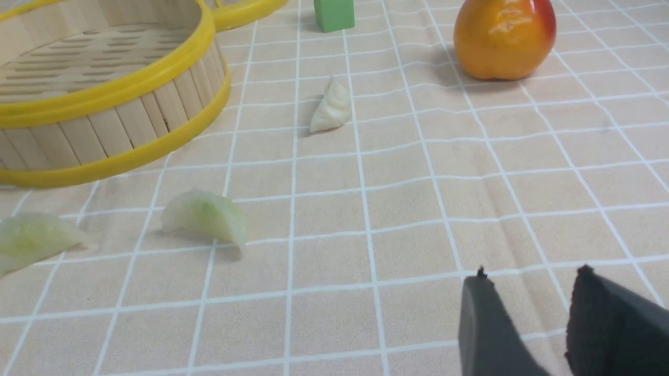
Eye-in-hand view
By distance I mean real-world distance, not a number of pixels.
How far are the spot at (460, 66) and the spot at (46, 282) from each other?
about 14.3 inches
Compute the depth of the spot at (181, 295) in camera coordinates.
about 10.7 inches
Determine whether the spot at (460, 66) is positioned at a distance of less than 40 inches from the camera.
yes
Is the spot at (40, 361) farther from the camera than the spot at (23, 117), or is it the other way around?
the spot at (23, 117)
